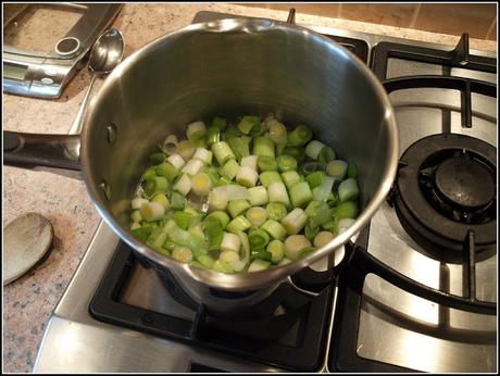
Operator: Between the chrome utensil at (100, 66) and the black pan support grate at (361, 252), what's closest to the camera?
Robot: The black pan support grate.
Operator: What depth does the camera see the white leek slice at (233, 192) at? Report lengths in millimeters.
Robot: 521 mm.
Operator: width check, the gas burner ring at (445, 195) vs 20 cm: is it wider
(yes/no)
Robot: No.
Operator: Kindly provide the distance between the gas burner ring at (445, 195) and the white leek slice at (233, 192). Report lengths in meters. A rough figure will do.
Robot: 0.15 m.
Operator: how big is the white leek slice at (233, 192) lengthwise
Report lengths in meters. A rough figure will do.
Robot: 0.03 m.
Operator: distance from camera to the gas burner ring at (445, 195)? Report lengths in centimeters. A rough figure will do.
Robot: 49 cm.
